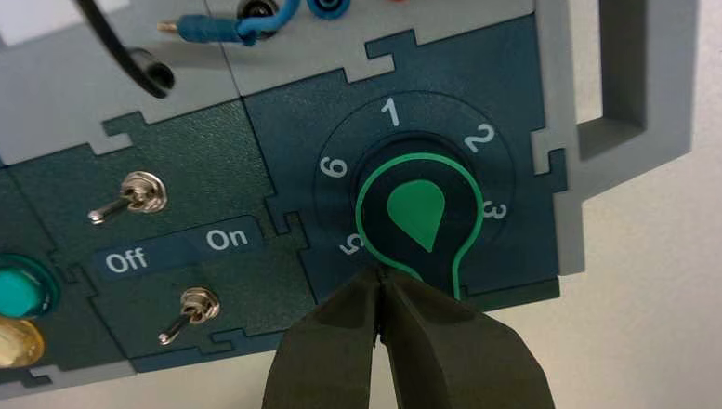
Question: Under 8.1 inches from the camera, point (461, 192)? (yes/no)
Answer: yes

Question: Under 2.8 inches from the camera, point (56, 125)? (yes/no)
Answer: no

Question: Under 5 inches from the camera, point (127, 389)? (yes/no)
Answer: no

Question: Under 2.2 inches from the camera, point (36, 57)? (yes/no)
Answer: no

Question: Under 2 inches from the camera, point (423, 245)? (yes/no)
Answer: no

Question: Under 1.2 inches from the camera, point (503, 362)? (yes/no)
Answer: no

